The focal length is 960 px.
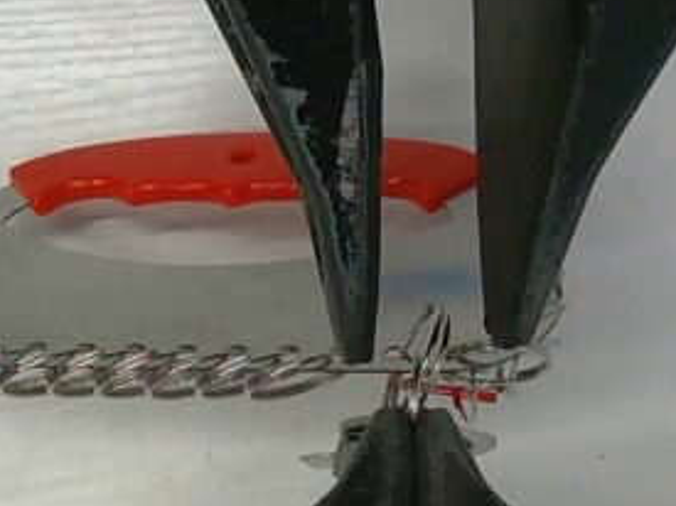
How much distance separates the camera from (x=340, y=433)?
0.251 meters

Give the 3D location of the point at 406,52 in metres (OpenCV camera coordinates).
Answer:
(0.019, -0.053, 0.261)

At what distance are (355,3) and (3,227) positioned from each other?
0.171 meters

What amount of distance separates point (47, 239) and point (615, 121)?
0.562ft

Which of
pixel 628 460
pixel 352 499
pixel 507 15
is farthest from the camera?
pixel 628 460

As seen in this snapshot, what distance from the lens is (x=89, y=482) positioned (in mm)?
250

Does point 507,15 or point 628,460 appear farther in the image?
point 628,460

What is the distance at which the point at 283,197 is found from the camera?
0.247 metres

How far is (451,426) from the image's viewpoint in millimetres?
131

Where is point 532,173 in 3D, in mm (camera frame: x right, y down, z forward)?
(27, -11, 131)

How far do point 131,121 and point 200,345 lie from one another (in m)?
0.060

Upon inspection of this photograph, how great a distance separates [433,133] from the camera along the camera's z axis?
26.1 cm

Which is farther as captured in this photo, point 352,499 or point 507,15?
point 507,15

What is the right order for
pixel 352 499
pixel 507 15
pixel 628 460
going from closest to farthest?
pixel 352 499 < pixel 507 15 < pixel 628 460

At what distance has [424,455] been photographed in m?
0.119

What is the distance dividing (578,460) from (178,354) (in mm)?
113

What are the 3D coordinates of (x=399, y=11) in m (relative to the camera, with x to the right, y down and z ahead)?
(0.017, -0.064, 0.261)

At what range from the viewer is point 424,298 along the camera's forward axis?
259mm

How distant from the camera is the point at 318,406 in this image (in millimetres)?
256

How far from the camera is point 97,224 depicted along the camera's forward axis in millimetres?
253

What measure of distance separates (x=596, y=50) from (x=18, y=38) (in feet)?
0.598
